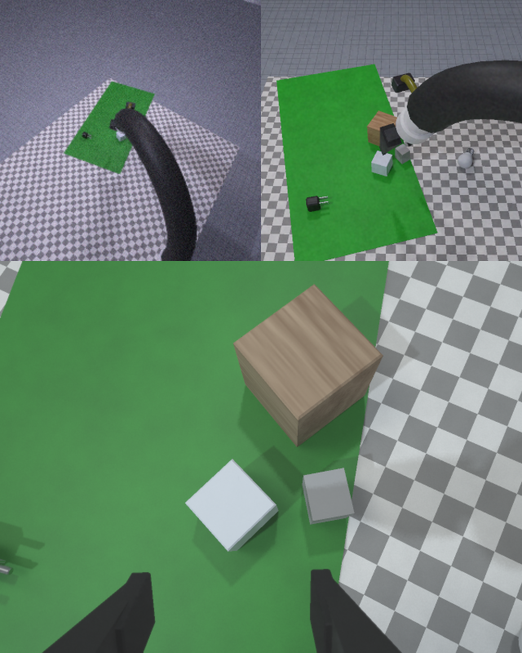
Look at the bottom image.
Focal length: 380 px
Are the gripper and the block at column 327, row 496 aligned to within 27 millimeters? No
Along the direction of approach, how far does the block at column 327, row 496 lie ahead of the tips? 87 millimeters from the fingertips.
how far till the fingertips are even with the cube at column 232, row 506 86 millimeters more.
